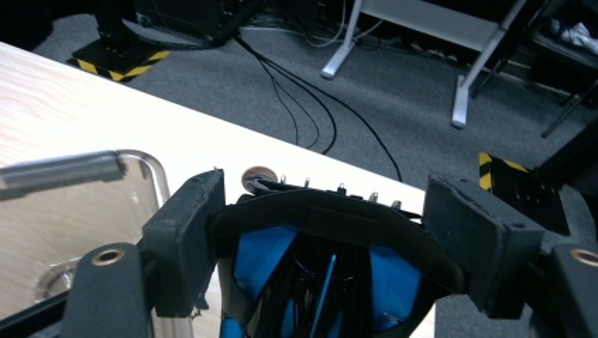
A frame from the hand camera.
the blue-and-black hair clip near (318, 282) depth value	88 mm
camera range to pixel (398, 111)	1555 mm
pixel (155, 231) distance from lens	66 mm
